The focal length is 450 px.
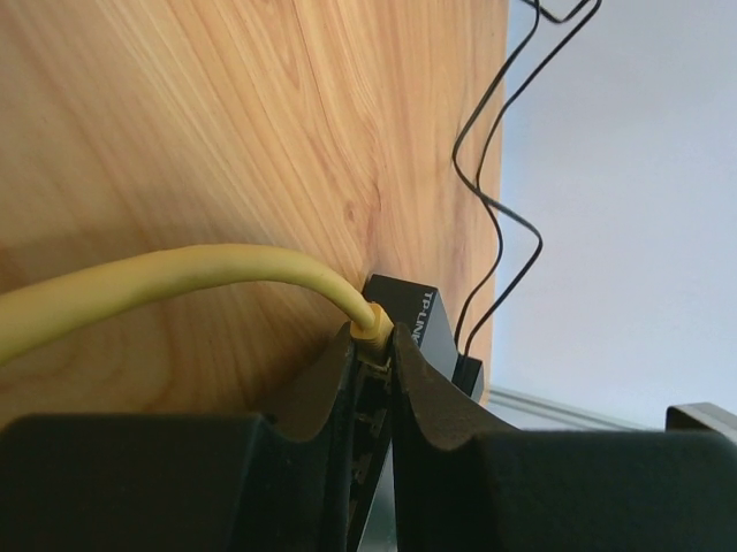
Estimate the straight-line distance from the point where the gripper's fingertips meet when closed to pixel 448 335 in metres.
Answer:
0.056

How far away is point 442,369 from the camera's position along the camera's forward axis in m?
0.194

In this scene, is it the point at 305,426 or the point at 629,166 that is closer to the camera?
the point at 305,426

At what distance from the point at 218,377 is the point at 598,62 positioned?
0.354 m

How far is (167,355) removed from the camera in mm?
82

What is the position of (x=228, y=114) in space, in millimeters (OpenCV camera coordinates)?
(-28, -31, 85)

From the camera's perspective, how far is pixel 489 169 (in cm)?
37.5

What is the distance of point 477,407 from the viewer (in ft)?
0.279

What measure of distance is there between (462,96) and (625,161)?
22.2 cm

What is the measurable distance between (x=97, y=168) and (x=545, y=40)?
0.351 m

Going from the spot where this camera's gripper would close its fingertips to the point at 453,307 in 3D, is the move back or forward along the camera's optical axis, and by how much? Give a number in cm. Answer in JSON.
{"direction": "forward", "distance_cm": 19.3}

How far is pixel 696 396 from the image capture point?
676 mm

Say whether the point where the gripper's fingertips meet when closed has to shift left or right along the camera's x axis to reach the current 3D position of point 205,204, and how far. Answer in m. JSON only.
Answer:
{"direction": "left", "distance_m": 0.031}

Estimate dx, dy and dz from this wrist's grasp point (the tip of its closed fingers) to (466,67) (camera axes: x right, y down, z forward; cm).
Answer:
(5.0, -13.6, 9.3)

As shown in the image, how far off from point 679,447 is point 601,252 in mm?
511

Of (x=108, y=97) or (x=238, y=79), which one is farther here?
(x=238, y=79)

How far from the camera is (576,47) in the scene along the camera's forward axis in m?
0.325

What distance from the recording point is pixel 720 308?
49.8 cm

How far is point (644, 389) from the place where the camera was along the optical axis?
71.2cm

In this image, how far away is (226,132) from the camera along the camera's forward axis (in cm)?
8.5

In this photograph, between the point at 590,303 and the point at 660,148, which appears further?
the point at 590,303

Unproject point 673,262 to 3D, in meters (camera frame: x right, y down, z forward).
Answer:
(0.310, -0.017, 0.464)

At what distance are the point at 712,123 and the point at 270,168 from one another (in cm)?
37.5

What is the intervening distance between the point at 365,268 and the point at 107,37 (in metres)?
0.113

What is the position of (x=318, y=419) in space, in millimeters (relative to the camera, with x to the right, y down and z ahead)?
(-10, 24, 77)

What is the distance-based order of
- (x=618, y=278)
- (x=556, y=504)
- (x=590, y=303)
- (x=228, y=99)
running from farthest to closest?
(x=590, y=303) > (x=618, y=278) > (x=228, y=99) > (x=556, y=504)

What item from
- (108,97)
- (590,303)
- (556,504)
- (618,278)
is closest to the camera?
(556,504)
